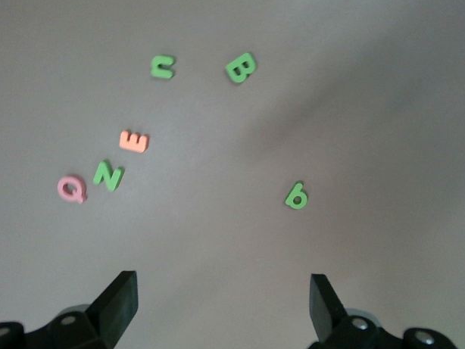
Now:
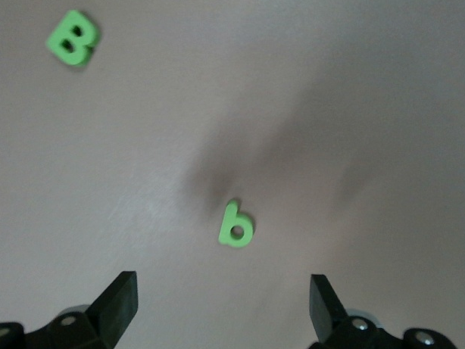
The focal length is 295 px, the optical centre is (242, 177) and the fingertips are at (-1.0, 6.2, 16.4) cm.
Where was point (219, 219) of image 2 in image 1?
[289, 190]
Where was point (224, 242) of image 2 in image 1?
[288, 204]
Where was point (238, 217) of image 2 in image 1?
[301, 191]
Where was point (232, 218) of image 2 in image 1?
[297, 191]
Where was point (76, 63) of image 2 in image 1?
[239, 81]
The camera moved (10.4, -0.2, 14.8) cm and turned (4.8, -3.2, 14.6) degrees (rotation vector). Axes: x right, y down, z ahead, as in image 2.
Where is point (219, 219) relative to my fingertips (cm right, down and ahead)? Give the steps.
Same point in image 1: (289, 190)
Lens distortion: small
With the camera's turn undone = (289, 190) rotated by (-4.8, 3.2, -14.6) degrees = (311, 200)
Disparity in x = 311 - 219 = 92 px
Pixels from centre = 311 - 242 = 69 px
Depth = (focal length * move right - pixels from centre * move ahead) / disparity = (295 * 10.4 - 69 * 14.8) / 92 = (3068 - 1021.2) / 92 = 2046.8 / 92 = 22.2 cm
Right of the camera = (x - centre x) * depth / focal length = (219 - 242) * 22.2 / 295 = -1.7 cm
Down from the camera = (y - centre y) * depth / focal length = (219 - 177) * 22.2 / 295 = 3.2 cm
From the fingertips = (right, down, depth) - fingertips = (-1.7, 3.2, 22.2) - (-1.0, 6.2, 16.4) = (-0.7, -3.0, 5.8) cm
If I closed now, would that point be between the fingertips? no
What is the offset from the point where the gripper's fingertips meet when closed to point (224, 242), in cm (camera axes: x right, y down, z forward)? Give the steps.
Same point in image 1: (288, 204)
Lens distortion: small
With the camera's turn undone = (288, 204) rotated by (-4.8, 3.2, -14.6) degrees = (314, 214)
Disparity in x = 314 - 224 = 90 px
Pixels from centre = 314 - 242 = 72 px
Depth = (focal length * move right - pixels from centre * move ahead) / disparity = (295 * 10.4 - 72 * 14.8) / 90 = (3068 - 1065.6) / 90 = 2002.4 / 90 = 22.2 cm
Right of the camera = (x - centre x) * depth / focal length = (224 - 242) * 22.2 / 295 = -1.4 cm
Down from the camera = (y - centre y) * depth / focal length = (242 - 177) * 22.2 / 295 = 4.9 cm
From the fingertips = (right, down, depth) - fingertips = (-1.4, 4.9, 22.2) - (-1.0, 6.2, 16.4) = (-0.4, -1.3, 5.8) cm
If I closed now, would that point be between the fingertips? no
